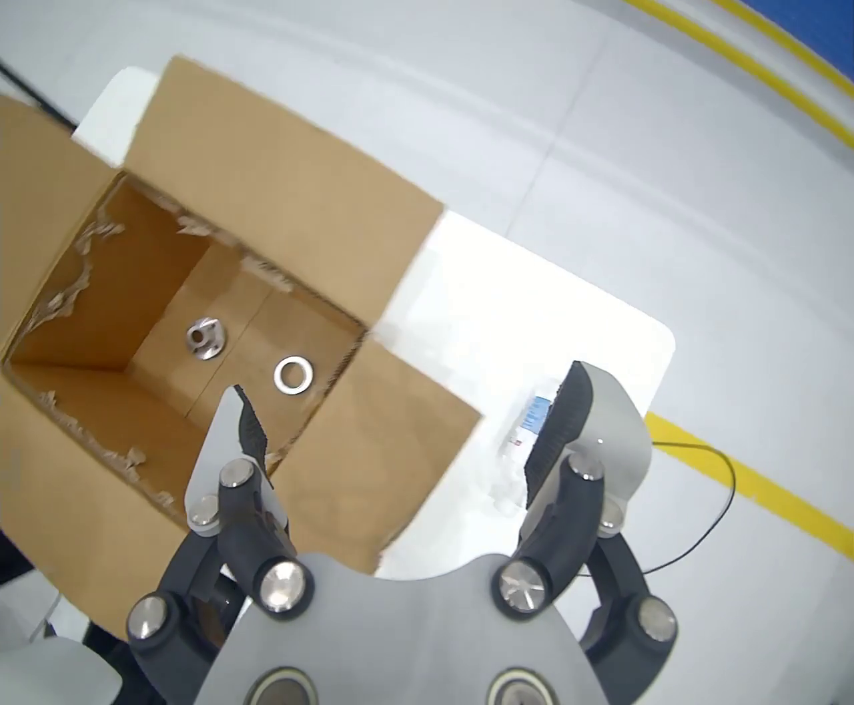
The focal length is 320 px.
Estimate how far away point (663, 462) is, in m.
0.968
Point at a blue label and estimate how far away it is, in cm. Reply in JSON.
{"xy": [532, 412], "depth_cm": 40.3}
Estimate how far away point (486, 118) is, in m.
1.120
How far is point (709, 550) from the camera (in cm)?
93.9
